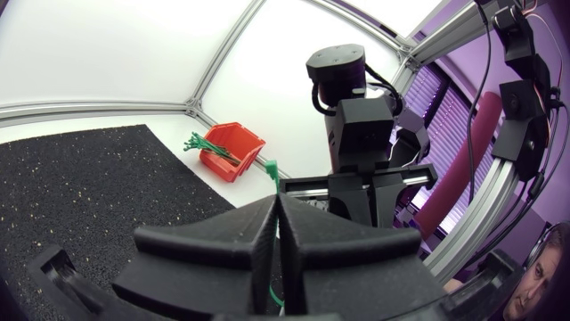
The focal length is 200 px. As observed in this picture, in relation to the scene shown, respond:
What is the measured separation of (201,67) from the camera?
826 mm

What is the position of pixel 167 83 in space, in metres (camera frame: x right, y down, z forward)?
(-0.434, -0.248, 0.698)

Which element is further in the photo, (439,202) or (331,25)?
(439,202)

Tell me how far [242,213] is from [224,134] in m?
0.645

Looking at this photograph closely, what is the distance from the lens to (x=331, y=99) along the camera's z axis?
19.8cm

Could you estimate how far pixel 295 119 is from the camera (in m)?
0.834

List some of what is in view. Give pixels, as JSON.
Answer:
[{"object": "red box", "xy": [233, 152]}]

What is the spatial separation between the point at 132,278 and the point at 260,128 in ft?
2.794

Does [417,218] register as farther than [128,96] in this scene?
Yes

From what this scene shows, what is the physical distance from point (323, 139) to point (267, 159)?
0.256 metres

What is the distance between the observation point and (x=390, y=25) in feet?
1.946

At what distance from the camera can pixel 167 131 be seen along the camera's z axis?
636 millimetres

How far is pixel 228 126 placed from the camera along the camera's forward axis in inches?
26.79

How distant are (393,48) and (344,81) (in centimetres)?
74.4

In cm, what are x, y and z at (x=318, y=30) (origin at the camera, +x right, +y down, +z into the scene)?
(17.9, -49.1, 75.5)

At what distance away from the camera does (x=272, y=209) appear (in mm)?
84

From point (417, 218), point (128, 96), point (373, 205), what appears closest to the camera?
point (373, 205)

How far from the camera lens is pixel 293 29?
0.777m
